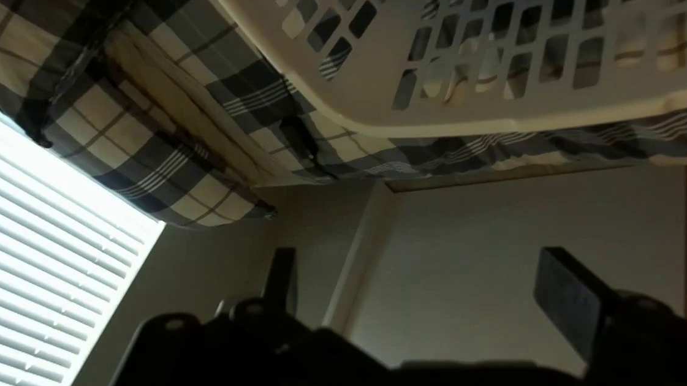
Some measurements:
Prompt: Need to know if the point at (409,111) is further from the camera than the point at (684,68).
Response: yep

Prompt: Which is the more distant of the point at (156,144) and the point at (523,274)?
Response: the point at (523,274)

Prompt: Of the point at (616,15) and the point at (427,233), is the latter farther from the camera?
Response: yep

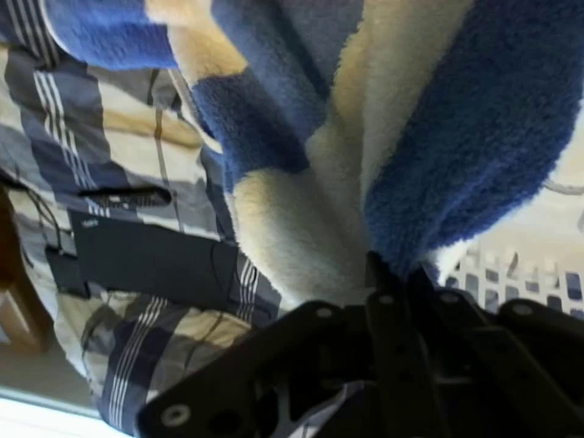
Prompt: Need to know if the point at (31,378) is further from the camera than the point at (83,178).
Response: yep

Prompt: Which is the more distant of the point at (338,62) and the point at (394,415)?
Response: the point at (338,62)

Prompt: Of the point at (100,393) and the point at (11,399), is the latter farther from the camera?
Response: yep

